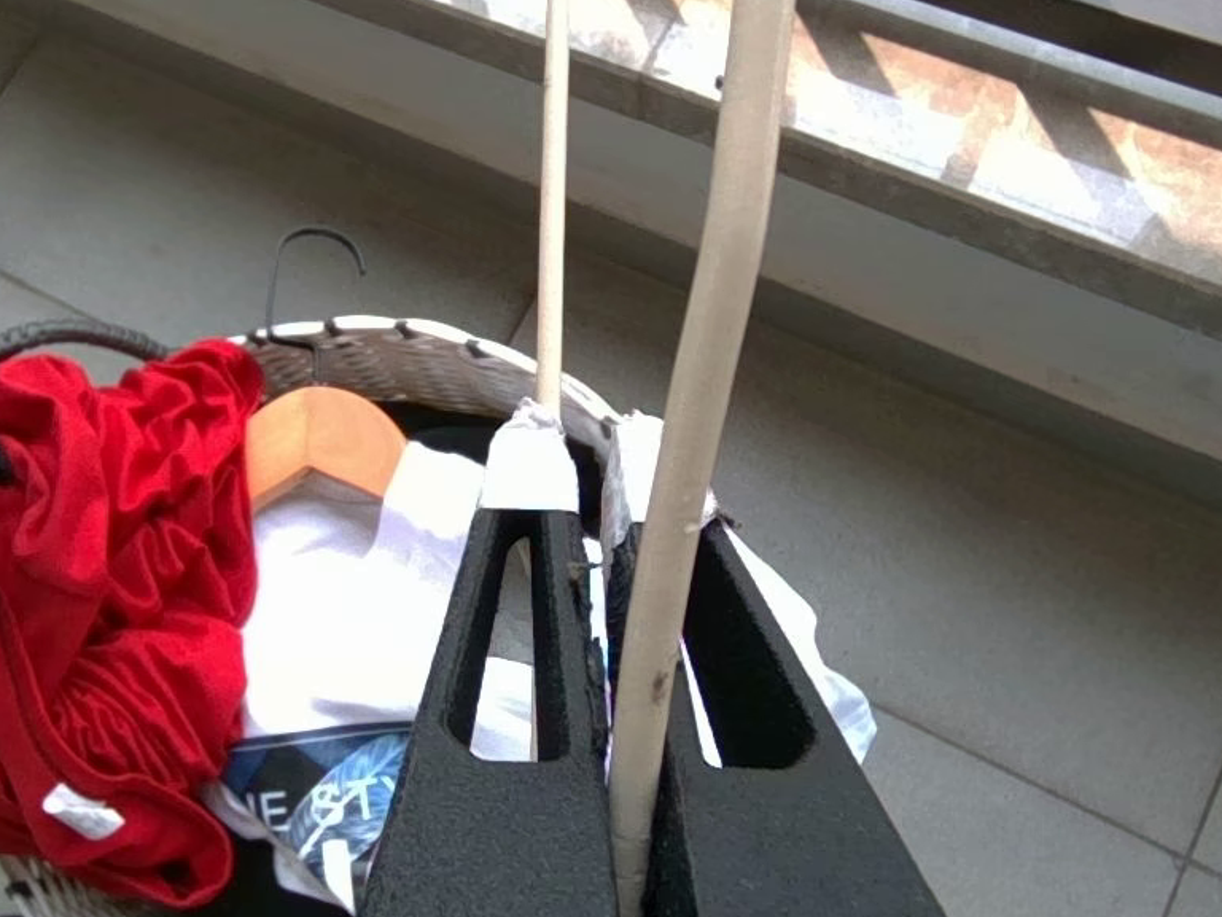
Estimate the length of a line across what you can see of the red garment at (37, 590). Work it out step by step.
Actual span ≈ 20.5 cm
Edges: (15, 853), (57, 359)
Span in the image = √((57 − 15)² + (853 − 359)²) = 496 px
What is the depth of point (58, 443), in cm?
41.9
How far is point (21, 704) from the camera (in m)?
0.39
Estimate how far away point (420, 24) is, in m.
0.65
